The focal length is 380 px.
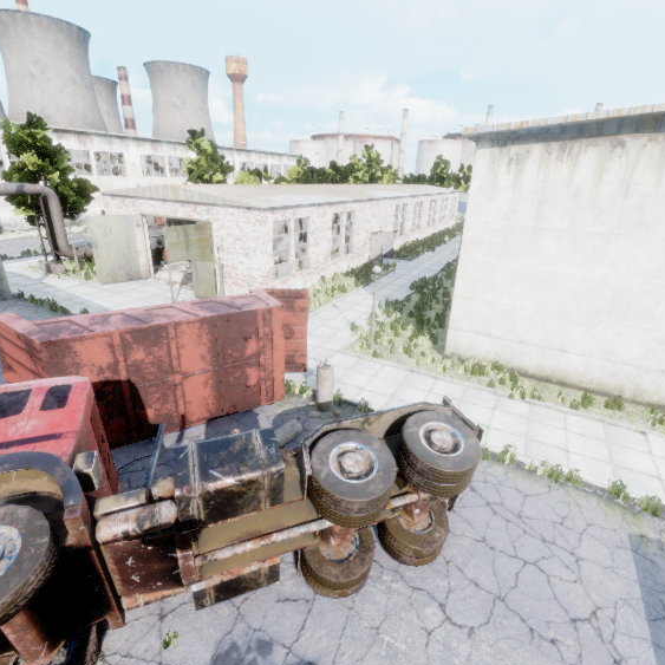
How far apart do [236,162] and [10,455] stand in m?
64.2

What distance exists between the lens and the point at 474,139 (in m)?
13.0

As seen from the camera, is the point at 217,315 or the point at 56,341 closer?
the point at 56,341

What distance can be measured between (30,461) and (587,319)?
14256 millimetres

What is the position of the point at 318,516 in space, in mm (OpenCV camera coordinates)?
(-223, 2974, 6237)

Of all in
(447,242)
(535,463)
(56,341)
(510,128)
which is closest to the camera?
(56,341)

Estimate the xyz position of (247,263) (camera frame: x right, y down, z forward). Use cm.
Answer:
(-444, -363, 1981)

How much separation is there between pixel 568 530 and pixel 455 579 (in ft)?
9.35

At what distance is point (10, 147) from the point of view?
76.0ft

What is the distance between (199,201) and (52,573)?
59.6 feet

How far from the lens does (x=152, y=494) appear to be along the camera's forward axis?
5.34 m

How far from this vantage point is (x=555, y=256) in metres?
11.9

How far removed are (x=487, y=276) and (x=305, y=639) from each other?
37.5ft

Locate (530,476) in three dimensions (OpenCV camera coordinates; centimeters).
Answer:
(481, 347, 917)

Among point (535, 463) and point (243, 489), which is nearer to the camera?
point (243, 489)

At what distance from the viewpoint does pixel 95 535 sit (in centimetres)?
505

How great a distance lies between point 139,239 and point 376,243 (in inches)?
669

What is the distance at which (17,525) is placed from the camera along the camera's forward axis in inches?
175

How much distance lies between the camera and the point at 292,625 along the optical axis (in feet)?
20.0

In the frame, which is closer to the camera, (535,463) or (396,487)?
(396,487)

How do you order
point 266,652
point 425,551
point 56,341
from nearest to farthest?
point 266,652 < point 425,551 < point 56,341

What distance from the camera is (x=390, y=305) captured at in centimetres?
1894

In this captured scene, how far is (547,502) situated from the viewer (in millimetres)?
8449
